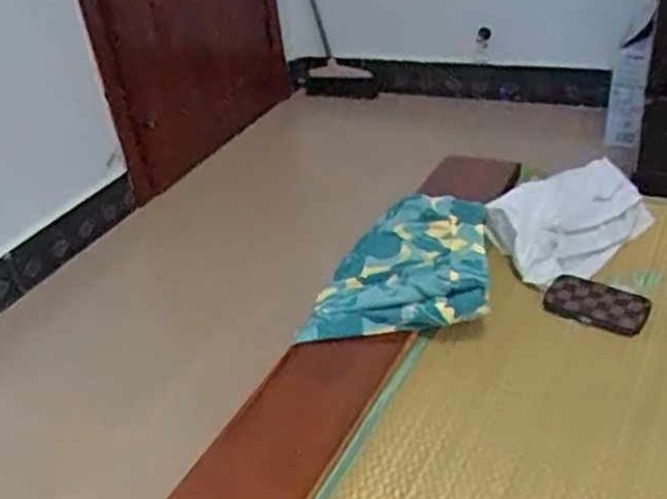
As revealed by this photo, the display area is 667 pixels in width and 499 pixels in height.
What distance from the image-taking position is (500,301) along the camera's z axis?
2.691 feet

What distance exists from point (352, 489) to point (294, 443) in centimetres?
7.3

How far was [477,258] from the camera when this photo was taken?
807 mm

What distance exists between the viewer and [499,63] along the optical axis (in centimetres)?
204.5

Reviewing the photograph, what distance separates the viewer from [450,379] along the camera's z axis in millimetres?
722

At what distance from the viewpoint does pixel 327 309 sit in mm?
784

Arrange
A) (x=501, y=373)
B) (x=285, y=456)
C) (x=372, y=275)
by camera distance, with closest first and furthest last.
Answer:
(x=285, y=456)
(x=501, y=373)
(x=372, y=275)

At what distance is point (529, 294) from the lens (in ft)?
2.76

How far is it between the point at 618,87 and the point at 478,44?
0.43m

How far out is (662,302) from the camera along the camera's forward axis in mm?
803

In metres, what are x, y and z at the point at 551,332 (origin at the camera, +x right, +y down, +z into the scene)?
(0.235, 0.090, 0.785)

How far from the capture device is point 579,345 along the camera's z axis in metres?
0.77

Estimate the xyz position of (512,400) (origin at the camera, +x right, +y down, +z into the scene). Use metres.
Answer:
(0.174, 0.148, 0.702)

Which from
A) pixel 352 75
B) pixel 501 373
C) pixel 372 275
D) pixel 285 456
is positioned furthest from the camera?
pixel 352 75

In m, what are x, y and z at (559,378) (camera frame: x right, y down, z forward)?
(0.225, 0.129, 0.723)

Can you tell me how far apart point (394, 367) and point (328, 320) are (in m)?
0.10

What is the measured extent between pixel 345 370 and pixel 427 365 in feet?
0.27

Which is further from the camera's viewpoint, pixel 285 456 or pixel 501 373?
pixel 501 373

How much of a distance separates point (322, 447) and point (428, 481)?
10.1 cm

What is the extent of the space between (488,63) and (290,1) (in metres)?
0.63

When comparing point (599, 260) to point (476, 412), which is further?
point (599, 260)

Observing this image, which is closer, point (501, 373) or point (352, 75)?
point (501, 373)

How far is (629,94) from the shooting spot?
1.77 metres
